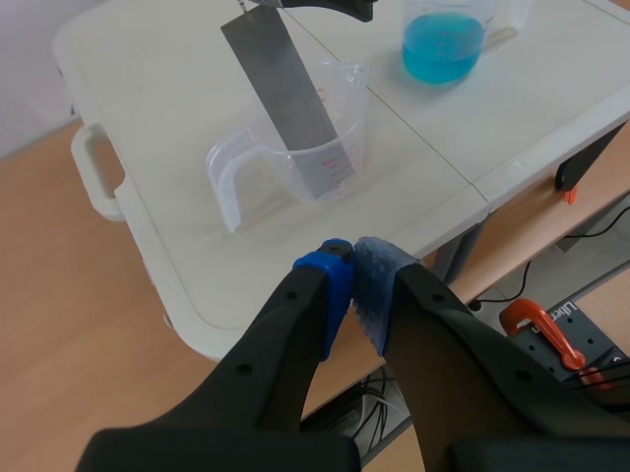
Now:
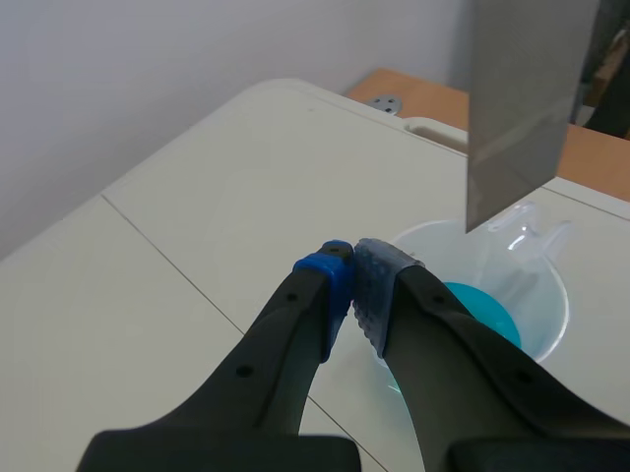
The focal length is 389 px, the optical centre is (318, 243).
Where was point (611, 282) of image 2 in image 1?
[562, 39]
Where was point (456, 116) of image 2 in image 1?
out of view
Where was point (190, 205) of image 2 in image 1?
out of view
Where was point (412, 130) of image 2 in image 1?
out of view
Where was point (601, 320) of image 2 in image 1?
[544, 56]
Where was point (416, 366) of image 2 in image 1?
on the gripper
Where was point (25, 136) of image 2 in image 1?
out of view
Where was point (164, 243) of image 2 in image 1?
out of view
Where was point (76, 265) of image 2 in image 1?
out of view
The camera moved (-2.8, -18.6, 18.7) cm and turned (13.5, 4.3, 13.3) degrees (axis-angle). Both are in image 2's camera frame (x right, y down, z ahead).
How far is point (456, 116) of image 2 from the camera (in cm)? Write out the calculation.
Same point in image 1: out of view, so can't triangulate
Estimated depth ≈ 74.7 cm
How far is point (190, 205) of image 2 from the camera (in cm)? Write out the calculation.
Same point in image 1: out of view, so can't triangulate
Estimated depth ≈ 39.3 cm
